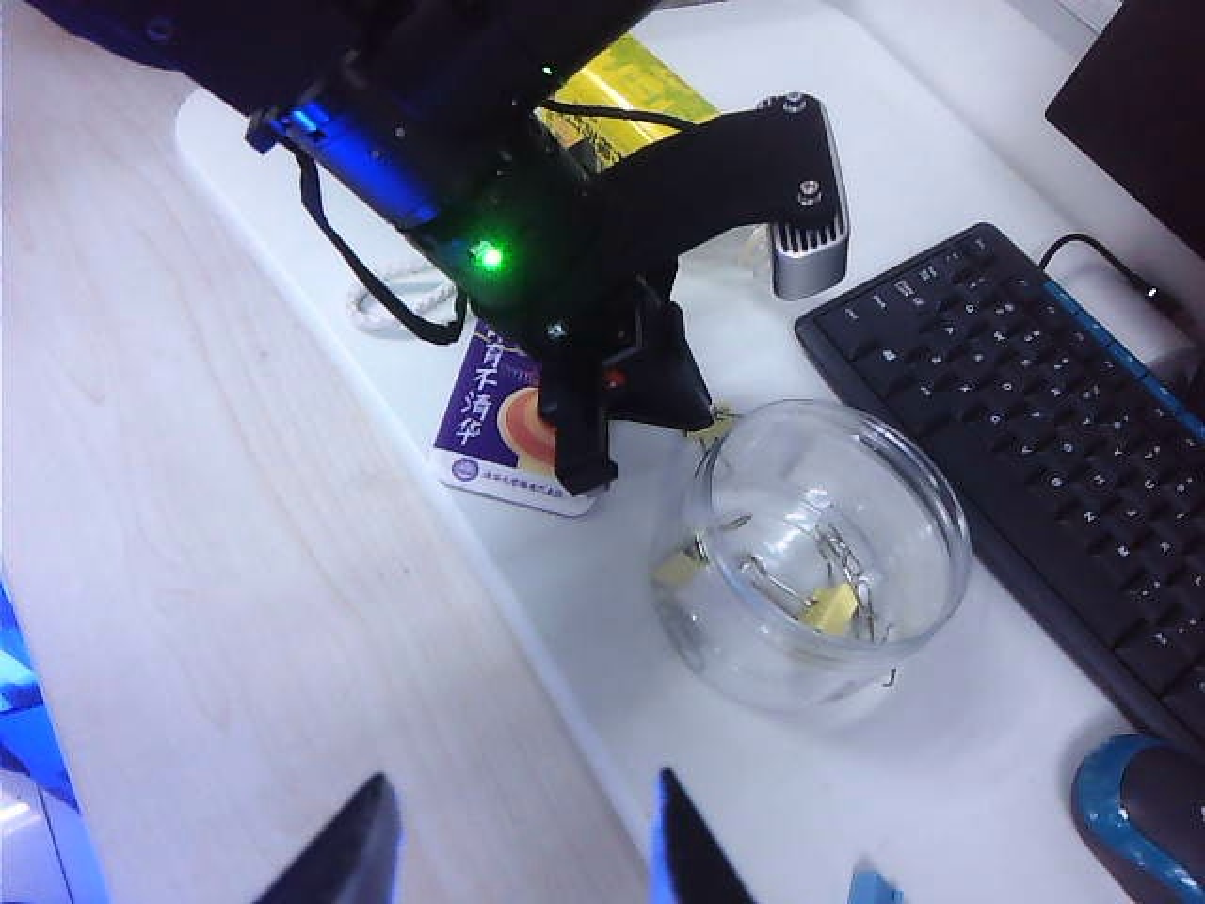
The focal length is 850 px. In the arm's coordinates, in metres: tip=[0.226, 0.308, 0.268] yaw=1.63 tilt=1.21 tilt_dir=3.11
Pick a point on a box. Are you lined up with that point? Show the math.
Box: at (831, 558)
Where the gripper would land, going straight down: below the image
Offset right in the image ≈ 0.149 m
Offset up in the image ≈ 0.157 m
Image right, in the arm's axes = (cos(yaw), sin(yaw)) = (cos(1.63), sin(1.63)) = (-0.059, 0.998)
Image up, in the arm's axes = (-sin(yaw), cos(yaw)) = (-0.998, -0.059)
Move = offset right × image right + offset up × image up = 0.149 × (-0.059, 0.998) + 0.157 × (-0.998, -0.059) = (-0.165, 0.139) m
Target = tip + move = (0.226, 0.308) + (-0.165, 0.139) = (0.061, 0.447) m
Distance to move = √((-0.165)² + 0.139²) = 0.216 m
Lined up (within 0.02 m)? 0.216 ≥ 0.02, so no
